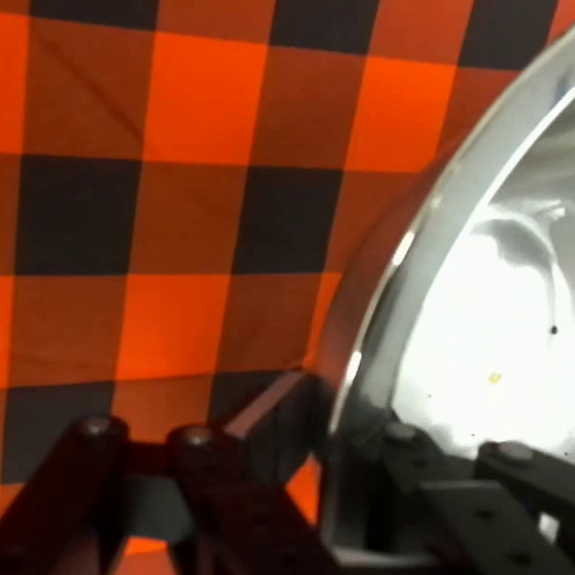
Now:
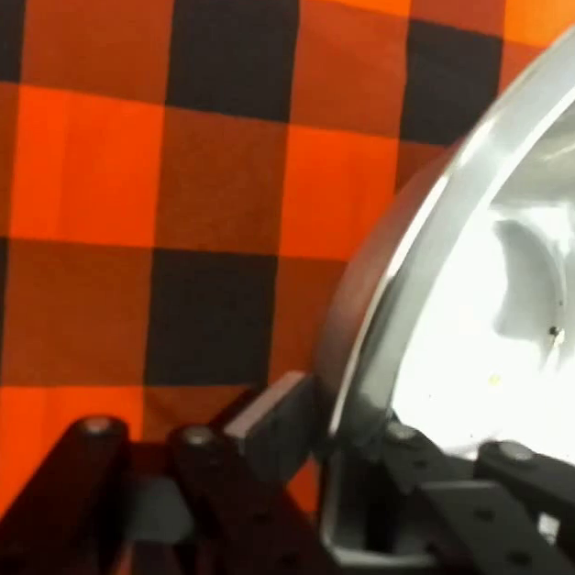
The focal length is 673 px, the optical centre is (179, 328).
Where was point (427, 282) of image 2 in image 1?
moved
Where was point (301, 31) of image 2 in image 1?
out of view
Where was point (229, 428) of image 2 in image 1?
on the gripper
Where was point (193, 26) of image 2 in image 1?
out of view
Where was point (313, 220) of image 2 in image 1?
out of view
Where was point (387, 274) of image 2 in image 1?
moved
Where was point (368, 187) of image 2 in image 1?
out of view
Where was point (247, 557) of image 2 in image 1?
on the gripper
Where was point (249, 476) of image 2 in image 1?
on the gripper
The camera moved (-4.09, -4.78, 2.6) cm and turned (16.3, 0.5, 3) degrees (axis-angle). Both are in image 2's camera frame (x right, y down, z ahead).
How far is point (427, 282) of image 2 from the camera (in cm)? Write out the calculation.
Match in image 1: it moved, so can't triangulate
Depth ≈ 12.5 cm
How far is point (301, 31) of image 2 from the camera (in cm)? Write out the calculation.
Match in image 1: out of view, so can't triangulate
Depth ≈ 20.6 cm
